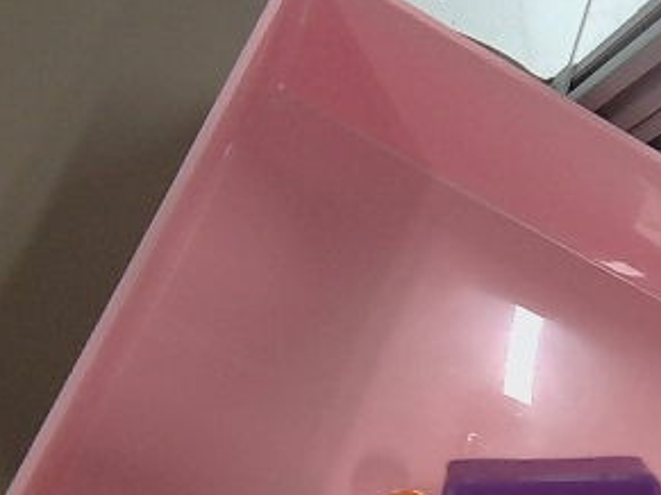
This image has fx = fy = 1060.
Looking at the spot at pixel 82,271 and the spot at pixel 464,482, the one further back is the spot at pixel 82,271.
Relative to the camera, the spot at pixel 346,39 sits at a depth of 43.8 centimetres.
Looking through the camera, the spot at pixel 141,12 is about 48.8 centimetres away.
